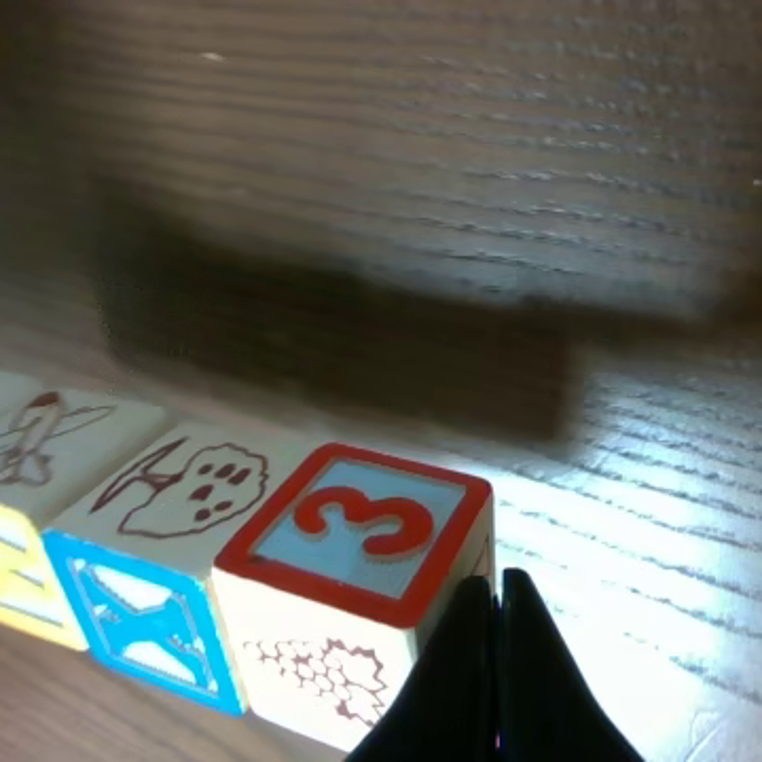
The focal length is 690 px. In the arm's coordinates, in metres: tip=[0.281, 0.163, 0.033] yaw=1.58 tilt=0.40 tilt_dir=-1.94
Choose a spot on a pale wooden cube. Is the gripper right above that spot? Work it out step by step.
Pale wooden cube: at (348, 559)
Spot straight below the gripper: (561, 494)
Gap right in the picture ≈ -0.016 m
Gap up in the picture ≈ 0.010 m (as if seen from straight overhead; perspective puts the point's pixel below the landing spot)
Picture right, in the arm's axes = (cos(yaw), sin(yaw)) = (cos(1.58), sin(1.58)) = (-0.009, 1.000)
Picture up, in the arm's axes = (-sin(yaw), cos(yaw)) = (-1.000, -0.009)
Move = gap right × picture right + gap up × picture up = -0.016 × (-0.009, 1.000) + 0.010 × (-1.000, -0.009) = (-0.010, -0.016) m
Target = tip + move = (0.281, 0.163) + (-0.010, -0.016) = (0.271, 0.147) m
Length of the move = √((-0.010)² + (-0.016)²) = 0.019 m
Lined up (within 0.02 m)? 0.019 < 0.02, so yes
